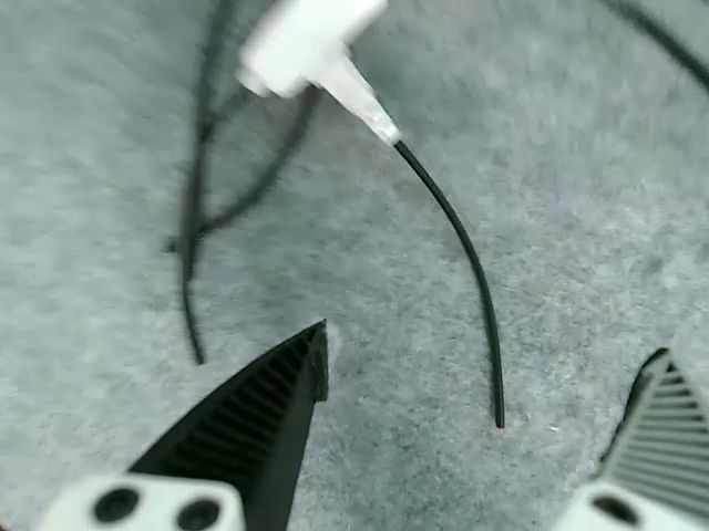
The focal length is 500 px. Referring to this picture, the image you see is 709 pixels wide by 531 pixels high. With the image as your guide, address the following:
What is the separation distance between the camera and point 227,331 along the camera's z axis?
0.703 ft

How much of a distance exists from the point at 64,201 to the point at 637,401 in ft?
0.73

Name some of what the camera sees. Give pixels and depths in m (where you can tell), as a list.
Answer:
- grey tabletop (577, 167): 0.189 m
- black cord (469, 251)

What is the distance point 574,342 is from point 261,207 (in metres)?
0.14

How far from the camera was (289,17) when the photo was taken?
154 mm

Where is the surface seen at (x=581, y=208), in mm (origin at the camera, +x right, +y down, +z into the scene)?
(86, -22, 191)

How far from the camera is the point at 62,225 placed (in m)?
0.22

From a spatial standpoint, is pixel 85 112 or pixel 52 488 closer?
pixel 85 112

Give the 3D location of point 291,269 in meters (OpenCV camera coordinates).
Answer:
(-0.026, 0.001, 0.208)

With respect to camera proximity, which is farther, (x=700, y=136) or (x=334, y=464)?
(x=334, y=464)

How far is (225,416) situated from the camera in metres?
0.09

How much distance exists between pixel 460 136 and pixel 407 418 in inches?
4.58

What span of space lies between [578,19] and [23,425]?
0.951 ft

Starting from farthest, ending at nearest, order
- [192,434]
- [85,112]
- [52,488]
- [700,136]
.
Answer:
[52,488] > [85,112] > [700,136] > [192,434]

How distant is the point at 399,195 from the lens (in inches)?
7.83

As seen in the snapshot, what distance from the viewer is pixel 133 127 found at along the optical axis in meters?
0.21

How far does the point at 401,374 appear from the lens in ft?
0.68

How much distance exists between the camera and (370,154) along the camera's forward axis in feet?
0.65
